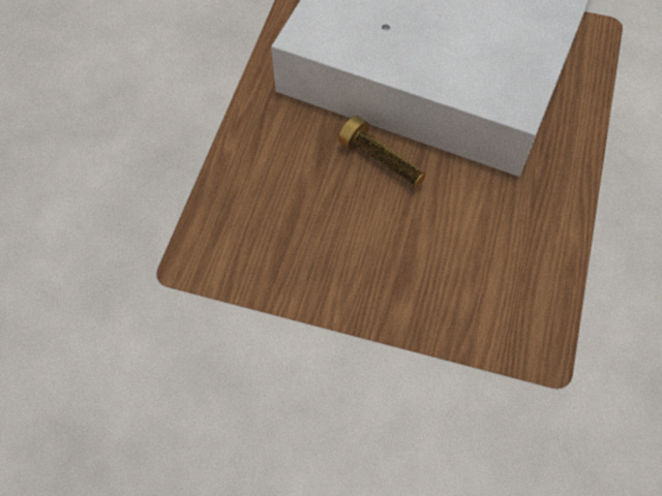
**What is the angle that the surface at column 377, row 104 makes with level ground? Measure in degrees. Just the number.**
90

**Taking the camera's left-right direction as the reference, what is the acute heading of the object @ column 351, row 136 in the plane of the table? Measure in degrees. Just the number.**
42

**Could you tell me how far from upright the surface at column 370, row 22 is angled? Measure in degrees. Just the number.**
90

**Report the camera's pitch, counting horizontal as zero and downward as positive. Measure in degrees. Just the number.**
62

